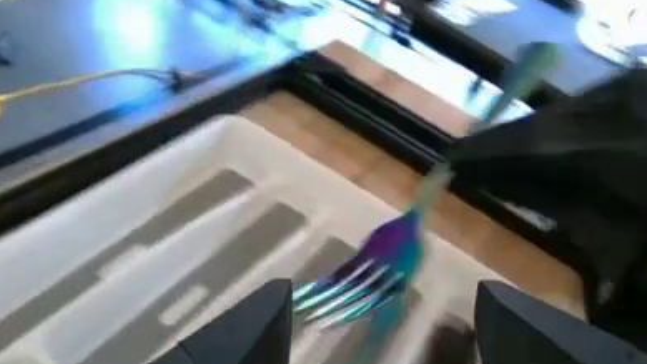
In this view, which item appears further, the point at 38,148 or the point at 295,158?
the point at 38,148

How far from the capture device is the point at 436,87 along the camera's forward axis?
72.2 centimetres

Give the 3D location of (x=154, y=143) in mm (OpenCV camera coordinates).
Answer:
(-158, -35, 502)

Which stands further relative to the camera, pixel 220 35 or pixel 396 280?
pixel 220 35

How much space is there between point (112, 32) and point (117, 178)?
2461mm

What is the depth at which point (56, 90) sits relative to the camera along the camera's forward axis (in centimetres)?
212.3

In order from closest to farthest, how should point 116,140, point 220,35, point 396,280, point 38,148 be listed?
1. point 396,280
2. point 116,140
3. point 38,148
4. point 220,35

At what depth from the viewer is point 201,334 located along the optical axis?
7.7 cm

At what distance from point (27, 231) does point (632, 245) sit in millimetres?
331

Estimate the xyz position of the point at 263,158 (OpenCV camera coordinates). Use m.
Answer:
(-0.055, -0.020, 0.492)

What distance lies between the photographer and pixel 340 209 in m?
0.478

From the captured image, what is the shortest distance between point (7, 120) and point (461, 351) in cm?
197.6

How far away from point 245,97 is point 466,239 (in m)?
0.279

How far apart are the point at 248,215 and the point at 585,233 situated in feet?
1.006

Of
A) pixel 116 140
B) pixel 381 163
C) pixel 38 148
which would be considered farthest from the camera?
pixel 38 148

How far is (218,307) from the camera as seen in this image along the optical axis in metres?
0.383

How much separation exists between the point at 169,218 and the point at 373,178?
0.218 meters

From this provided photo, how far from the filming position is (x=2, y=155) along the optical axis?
178.2 cm

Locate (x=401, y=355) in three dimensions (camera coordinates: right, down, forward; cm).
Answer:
(6.0, 13.4, 40.8)

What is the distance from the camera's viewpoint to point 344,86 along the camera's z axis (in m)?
0.637

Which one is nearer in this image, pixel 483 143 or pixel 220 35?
pixel 483 143

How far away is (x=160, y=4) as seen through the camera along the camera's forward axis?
9.641 ft

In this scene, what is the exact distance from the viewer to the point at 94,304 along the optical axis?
32.5cm
